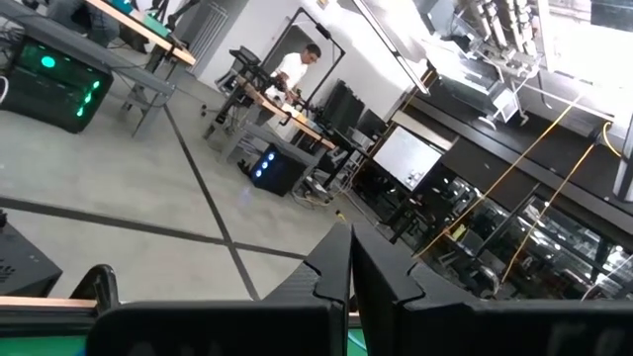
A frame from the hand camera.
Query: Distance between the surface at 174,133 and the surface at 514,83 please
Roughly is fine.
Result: 14 feet
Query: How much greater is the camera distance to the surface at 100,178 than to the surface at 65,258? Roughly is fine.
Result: 2 feet
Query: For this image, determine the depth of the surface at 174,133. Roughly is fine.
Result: 10 feet
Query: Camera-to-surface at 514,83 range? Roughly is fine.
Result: 14 feet
